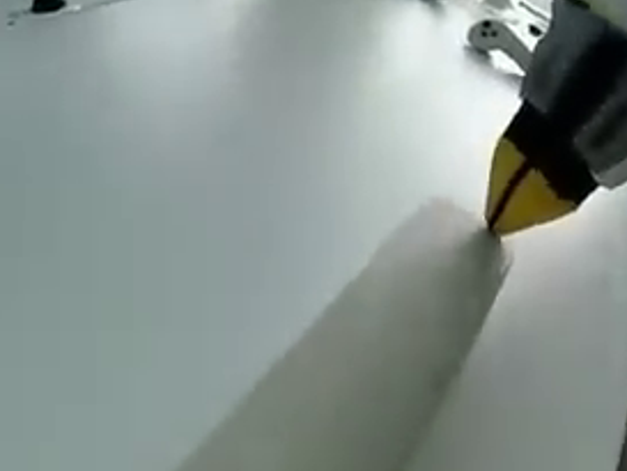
### Depth to the point at (428, 237), please. Answer in cm. A rough figure will do. Just the number.
27

### If I drew a straight line from the point at (260, 35) to the point at (428, 237), how long would it be, in cm? A rough figure will do. Just the number.
28

### What's the distance from my viewpoint to the point at (184, 198), in cm? A rough figure will do. Just the number.
24

### Seen from the camera, which is farther off, the point at (56, 26) or the point at (8, 265)?
point at (56, 26)

### Give an estimate of the distance between the point at (533, 251) and the point at (184, 198). Answer in cm. A rough figure will do. Just the number.
22

### Please determine whether the point at (260, 35) is closer to the camera than the point at (191, 194). (yes/no)
no

### Tell me the distance between the camera and the point at (533, 251). Answer in cm. A rough figure will do. Just the number.
30

